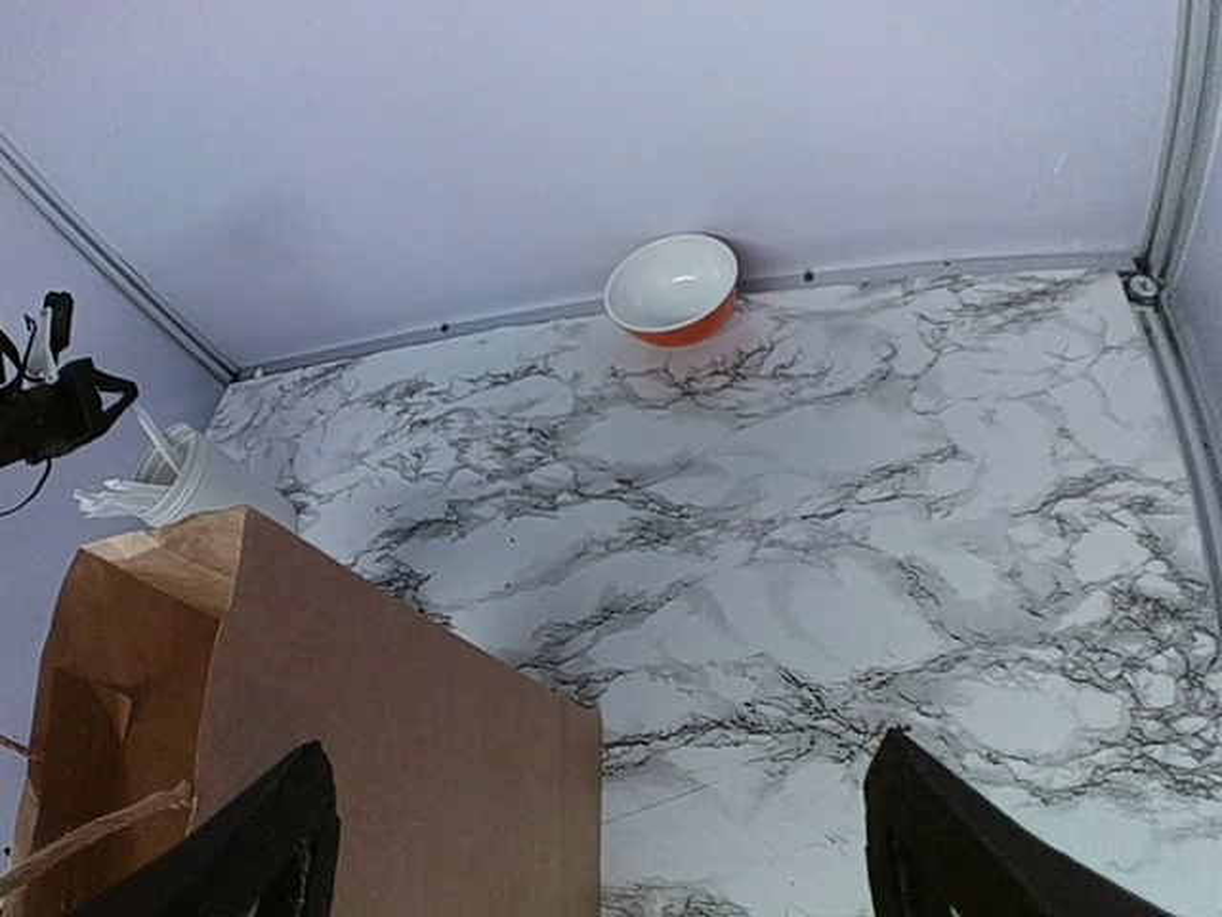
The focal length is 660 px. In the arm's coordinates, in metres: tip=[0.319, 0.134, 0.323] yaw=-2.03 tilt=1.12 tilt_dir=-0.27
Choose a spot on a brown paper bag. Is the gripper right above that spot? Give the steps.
Brown paper bag: pixel (184, 639)
Spot straight below the gripper: (795, 832)
Gap right in the image ≈ -0.236 m
Gap up in the image ≈ 0.071 m
Image right, in the arm's axes = (cos(yaw), sin(yaw)) = (cos(-2.03), sin(-2.03)) = (-0.443, -0.896)
Image up, in the arm's axes = (-sin(yaw), cos(yaw)) = (0.896, -0.443)
Move = gap right × image right + gap up × image up = -0.236 × (-0.443, -0.896) + 0.071 × (0.896, -0.443) = (0.168, 0.180) m
New position = tip + move = (0.319, 0.134) + (0.168, 0.180) = (0.487, 0.314) m
Distance to move = √(0.168² + 0.180²) = 0.246 m
Lined up (within 0.02 m)? 0.246 ≥ 0.02, so no
